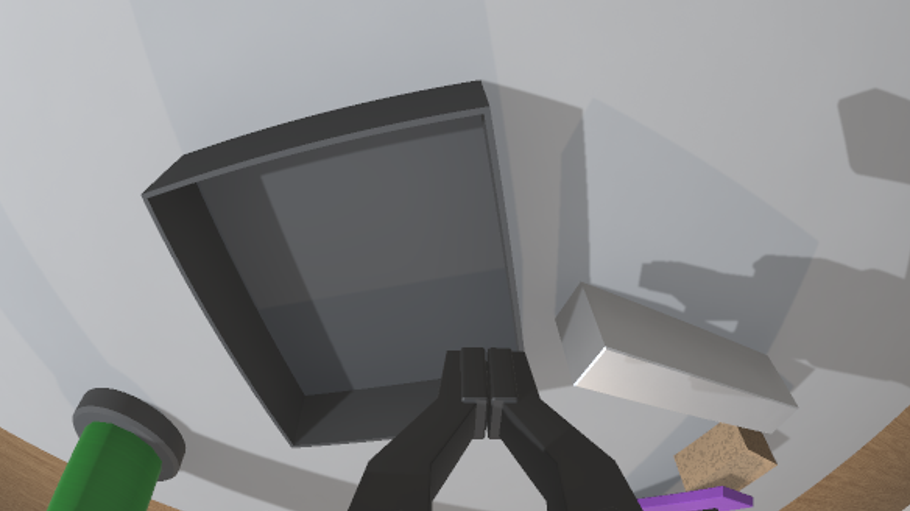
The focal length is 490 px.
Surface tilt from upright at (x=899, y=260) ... 90°
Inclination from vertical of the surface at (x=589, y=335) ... 0°
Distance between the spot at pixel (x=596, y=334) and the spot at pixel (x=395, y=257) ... 0.094 meters
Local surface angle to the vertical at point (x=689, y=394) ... 90°
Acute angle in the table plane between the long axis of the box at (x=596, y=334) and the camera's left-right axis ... 23°
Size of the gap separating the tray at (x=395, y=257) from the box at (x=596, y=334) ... 0.019 meters
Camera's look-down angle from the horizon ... 57°
